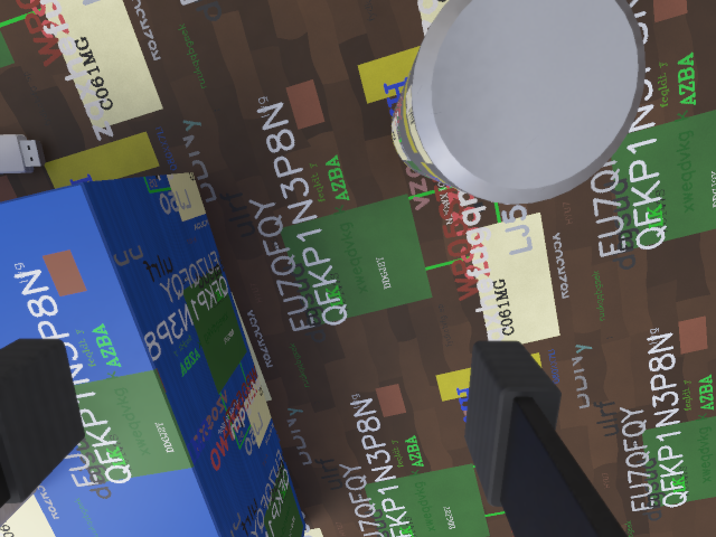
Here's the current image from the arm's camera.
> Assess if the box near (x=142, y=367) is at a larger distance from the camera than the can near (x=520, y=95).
yes
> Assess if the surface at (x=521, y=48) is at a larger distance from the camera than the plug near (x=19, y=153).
no
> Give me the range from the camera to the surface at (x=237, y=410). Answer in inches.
8.9
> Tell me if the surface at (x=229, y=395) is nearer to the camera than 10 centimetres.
no
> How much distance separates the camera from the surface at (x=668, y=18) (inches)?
7.9
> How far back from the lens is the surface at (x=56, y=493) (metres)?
0.181
